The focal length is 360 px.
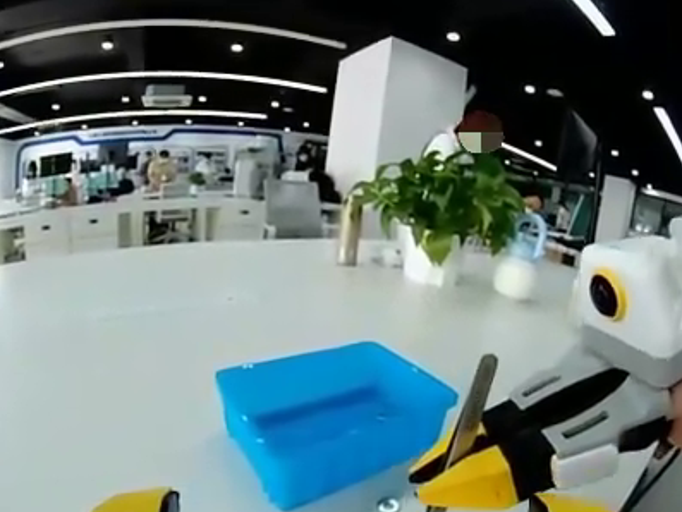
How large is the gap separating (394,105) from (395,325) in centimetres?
273.1

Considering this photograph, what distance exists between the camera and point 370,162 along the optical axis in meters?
2.98

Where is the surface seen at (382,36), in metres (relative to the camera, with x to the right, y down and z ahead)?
(0.340, -2.036, 2.883)

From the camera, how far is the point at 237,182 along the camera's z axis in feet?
10.64

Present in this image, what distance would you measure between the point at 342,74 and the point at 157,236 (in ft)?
9.39

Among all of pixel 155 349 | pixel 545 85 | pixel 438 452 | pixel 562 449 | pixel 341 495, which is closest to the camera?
pixel 562 449

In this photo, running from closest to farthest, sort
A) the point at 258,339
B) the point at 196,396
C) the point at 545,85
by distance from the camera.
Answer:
the point at 196,396 < the point at 258,339 < the point at 545,85

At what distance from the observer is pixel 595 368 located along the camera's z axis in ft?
0.52

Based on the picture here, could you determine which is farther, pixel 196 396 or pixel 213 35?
pixel 213 35

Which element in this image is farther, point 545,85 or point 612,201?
point 612,201

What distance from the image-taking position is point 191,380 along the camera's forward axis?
0.34m

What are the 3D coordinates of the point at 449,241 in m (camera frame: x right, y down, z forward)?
(0.218, -0.034, 0.716)

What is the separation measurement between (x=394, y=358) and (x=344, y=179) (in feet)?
10.18

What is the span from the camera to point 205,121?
4960 millimetres

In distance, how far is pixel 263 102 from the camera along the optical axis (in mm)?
4911

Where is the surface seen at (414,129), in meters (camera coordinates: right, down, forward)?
(0.618, -1.114, 2.979)

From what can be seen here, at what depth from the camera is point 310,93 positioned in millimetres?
4864

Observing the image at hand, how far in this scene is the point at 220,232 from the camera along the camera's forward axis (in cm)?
268.0

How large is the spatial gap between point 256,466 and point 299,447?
5.5cm

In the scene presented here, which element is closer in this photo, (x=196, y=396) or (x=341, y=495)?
(x=341, y=495)

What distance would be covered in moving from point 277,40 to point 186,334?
12.782 feet

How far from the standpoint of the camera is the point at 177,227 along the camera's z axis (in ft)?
14.07

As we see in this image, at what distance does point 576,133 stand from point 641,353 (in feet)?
6.47
